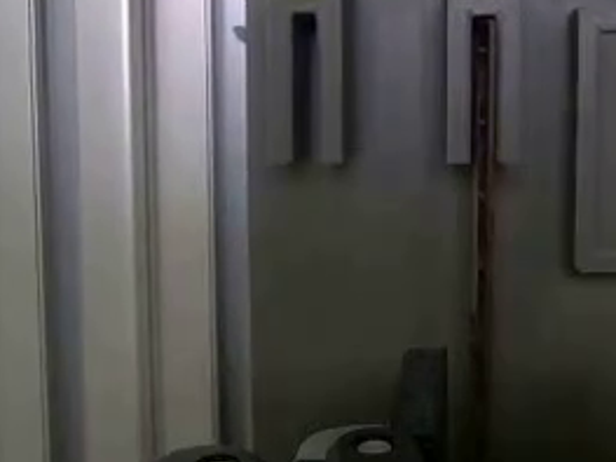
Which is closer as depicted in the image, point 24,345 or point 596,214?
point 596,214

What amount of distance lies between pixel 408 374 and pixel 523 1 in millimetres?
92

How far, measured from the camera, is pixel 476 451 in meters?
0.213

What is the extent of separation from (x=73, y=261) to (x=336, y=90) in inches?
3.24

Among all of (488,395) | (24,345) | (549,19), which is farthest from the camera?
(24,345)

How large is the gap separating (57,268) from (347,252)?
0.070 m

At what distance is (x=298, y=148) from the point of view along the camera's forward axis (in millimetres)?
200

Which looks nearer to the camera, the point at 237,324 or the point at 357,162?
the point at 357,162

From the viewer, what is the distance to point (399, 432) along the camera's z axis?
120 mm

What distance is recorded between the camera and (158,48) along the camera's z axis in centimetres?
21.8

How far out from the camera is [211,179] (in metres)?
0.222

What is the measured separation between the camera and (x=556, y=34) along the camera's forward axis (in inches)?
7.65

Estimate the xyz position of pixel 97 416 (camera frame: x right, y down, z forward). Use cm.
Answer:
(-4.9, 4.3, 23.8)

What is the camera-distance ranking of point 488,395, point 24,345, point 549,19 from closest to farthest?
1. point 549,19
2. point 488,395
3. point 24,345

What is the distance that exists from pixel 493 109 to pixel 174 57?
0.077 meters

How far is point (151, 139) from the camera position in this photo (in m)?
0.223

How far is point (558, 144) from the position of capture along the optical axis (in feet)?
0.655

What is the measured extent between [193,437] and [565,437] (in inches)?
3.48

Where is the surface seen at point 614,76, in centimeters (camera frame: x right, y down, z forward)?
(6.6, -3.3, 19.1)

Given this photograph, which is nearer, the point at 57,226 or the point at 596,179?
the point at 596,179

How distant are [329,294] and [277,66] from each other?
55 mm

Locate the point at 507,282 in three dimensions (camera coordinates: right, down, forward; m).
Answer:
(0.045, 0.012, 0.209)

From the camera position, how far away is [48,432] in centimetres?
24.0
